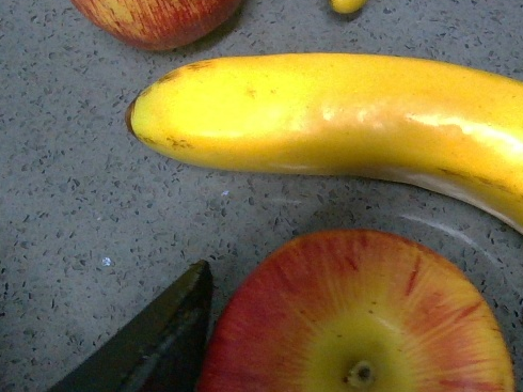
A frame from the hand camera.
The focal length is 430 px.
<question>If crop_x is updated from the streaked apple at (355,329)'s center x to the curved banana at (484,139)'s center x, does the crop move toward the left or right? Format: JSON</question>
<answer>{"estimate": "right"}</answer>
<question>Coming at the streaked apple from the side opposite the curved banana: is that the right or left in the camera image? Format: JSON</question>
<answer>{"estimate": "left"}</answer>
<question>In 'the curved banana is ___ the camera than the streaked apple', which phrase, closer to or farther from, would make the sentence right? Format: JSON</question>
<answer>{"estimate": "farther from"}</answer>
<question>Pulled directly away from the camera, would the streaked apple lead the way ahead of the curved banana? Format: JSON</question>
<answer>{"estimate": "no"}</answer>
